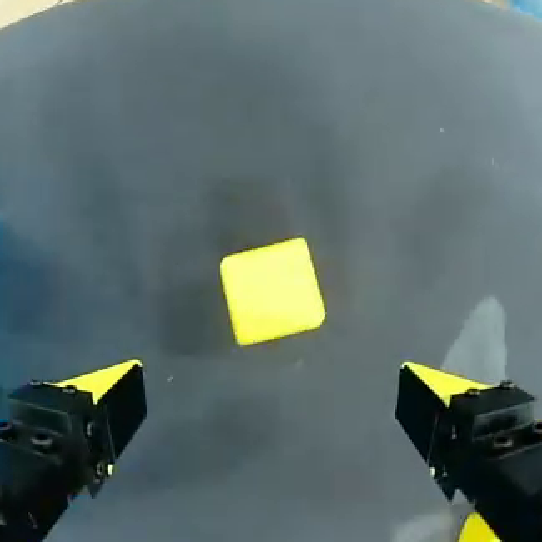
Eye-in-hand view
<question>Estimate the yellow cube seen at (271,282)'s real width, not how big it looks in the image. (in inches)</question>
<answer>1.2</answer>
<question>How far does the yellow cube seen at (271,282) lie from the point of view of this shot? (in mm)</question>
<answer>120</answer>
